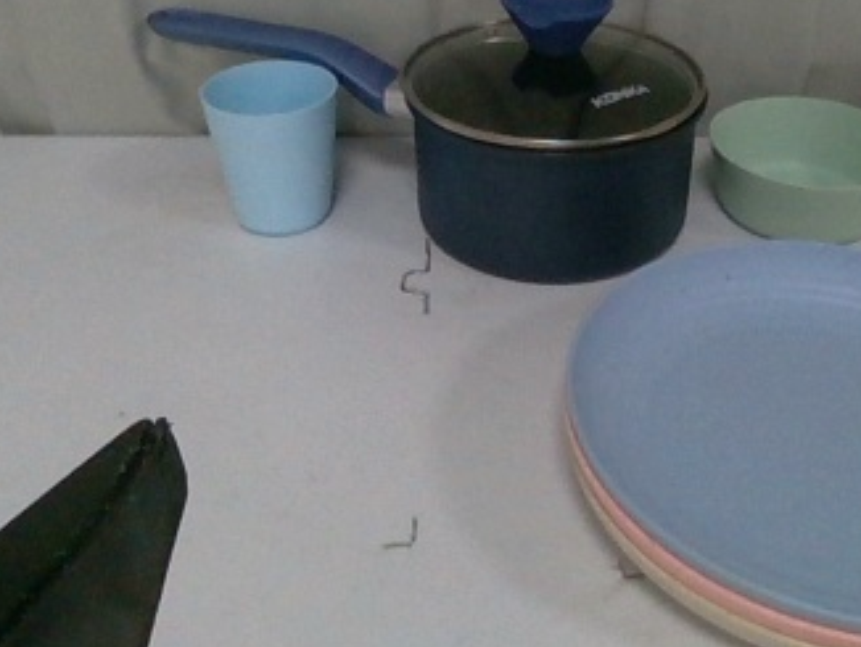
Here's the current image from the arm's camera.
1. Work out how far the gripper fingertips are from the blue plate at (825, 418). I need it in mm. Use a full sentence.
The distance separating the blue plate from the fingertips is 396 millimetres.
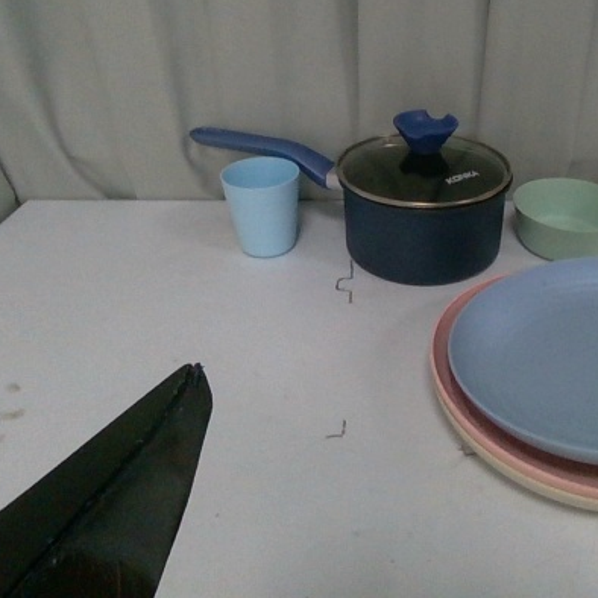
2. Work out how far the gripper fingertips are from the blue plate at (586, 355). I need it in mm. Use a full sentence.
The distance separating the blue plate at (586, 355) from the fingertips is 382 millimetres.
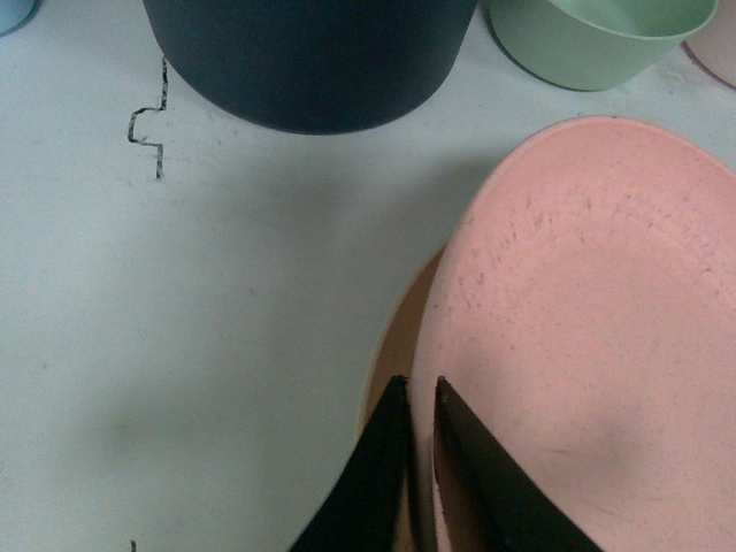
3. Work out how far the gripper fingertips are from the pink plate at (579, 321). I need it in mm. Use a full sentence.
The distance separating the pink plate at (579, 321) from the fingertips is 83 millimetres.
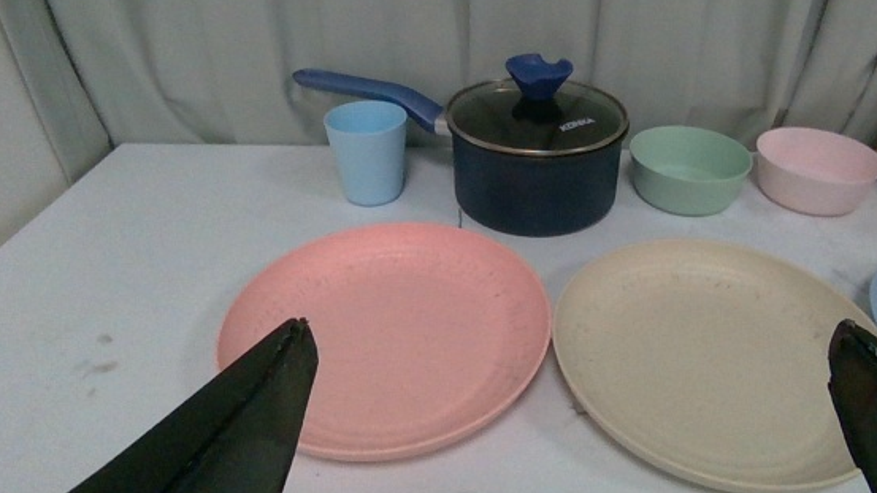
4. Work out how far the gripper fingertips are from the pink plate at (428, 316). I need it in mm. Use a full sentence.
The distance separating the pink plate at (428, 316) from the fingertips is 396 millimetres.
